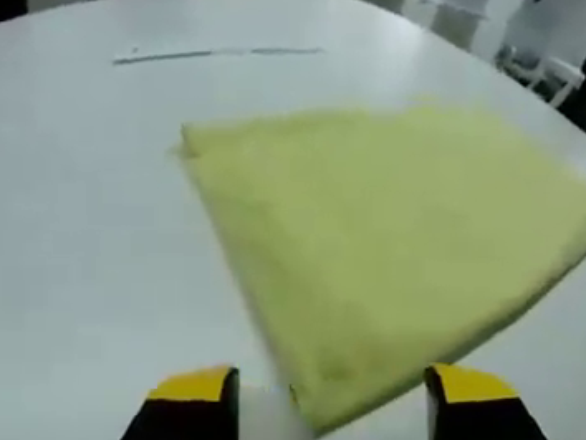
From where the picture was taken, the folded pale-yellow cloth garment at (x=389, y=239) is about 8.1 inches away.
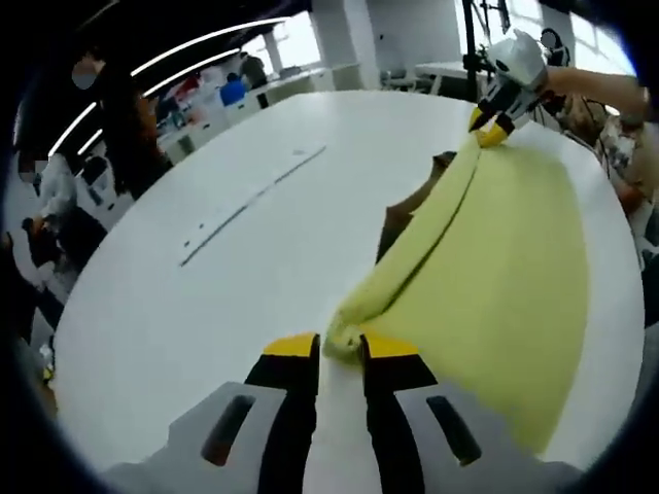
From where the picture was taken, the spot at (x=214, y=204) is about 12.3 inches away.
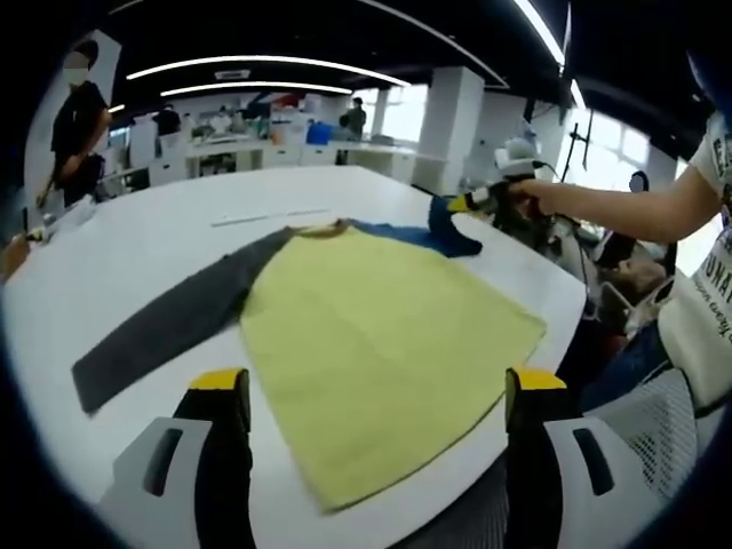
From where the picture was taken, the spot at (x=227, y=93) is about 143.0 inches away.
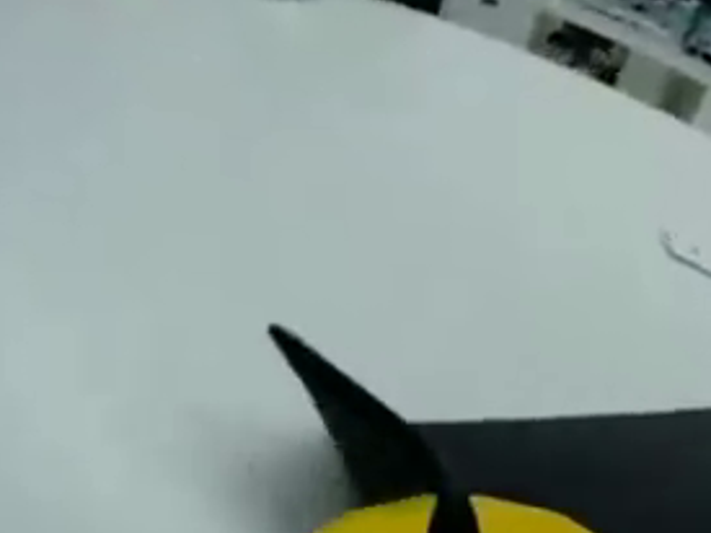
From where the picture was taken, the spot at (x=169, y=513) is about 6.6 inches away.
